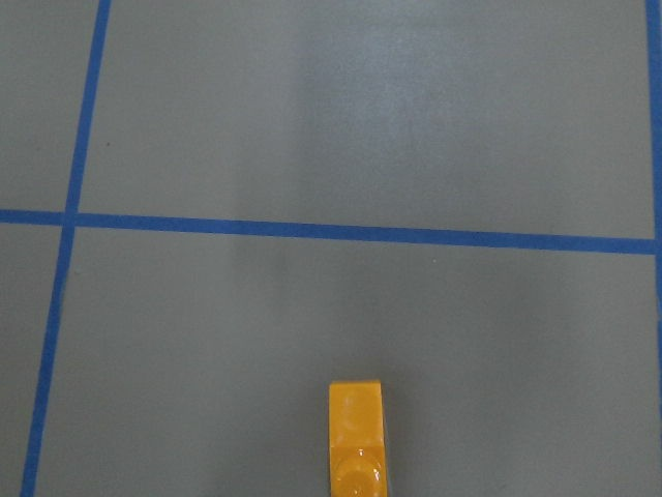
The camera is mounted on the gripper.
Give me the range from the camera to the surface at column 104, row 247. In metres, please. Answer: 0.334m
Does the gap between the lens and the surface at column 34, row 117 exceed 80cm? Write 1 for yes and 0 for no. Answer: 0
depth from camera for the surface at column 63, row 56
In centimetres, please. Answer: 35.8cm
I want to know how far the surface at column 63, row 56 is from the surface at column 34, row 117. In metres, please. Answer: 0.051m
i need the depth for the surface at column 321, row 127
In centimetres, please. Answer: 33.3cm
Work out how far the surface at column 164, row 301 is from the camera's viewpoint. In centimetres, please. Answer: 32.5cm
